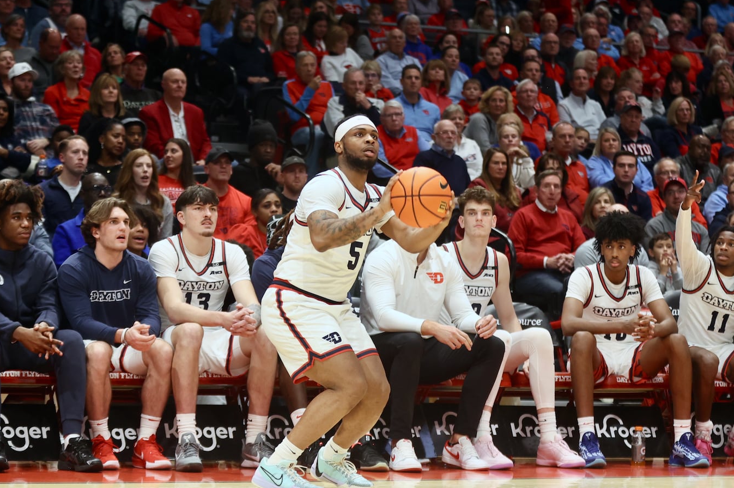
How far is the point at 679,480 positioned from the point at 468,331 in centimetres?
171

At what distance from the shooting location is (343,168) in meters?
5.41

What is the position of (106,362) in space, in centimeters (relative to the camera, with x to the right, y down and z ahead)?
(-167, 76, 642)

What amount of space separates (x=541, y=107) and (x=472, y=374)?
707 centimetres

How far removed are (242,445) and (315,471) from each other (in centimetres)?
140

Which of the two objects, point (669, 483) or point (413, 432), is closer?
point (669, 483)

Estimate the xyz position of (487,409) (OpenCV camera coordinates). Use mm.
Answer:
(843, 1153, 6950)

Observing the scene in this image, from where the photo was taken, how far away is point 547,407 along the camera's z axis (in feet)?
22.9

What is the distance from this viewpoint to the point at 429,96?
12562 mm

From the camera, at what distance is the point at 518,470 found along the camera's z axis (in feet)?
22.0

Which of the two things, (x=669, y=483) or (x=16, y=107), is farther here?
(x=16, y=107)

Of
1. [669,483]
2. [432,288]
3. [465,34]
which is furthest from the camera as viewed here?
[465,34]

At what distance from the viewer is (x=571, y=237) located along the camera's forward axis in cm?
963

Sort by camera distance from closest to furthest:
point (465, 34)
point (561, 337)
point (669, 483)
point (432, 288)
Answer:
point (669, 483) → point (432, 288) → point (561, 337) → point (465, 34)

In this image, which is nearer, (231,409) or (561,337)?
(231,409)

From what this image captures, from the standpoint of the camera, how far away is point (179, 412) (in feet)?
21.2

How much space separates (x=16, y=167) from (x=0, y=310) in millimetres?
2684

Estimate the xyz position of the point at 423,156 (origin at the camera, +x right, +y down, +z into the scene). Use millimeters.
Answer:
(595, -933, 10584)

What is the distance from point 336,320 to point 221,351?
1.72 m

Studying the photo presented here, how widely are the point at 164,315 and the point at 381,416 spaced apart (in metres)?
1.72

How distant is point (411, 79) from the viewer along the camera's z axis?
11846 mm

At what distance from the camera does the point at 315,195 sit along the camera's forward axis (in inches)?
202

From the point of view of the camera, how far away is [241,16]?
1213 centimetres
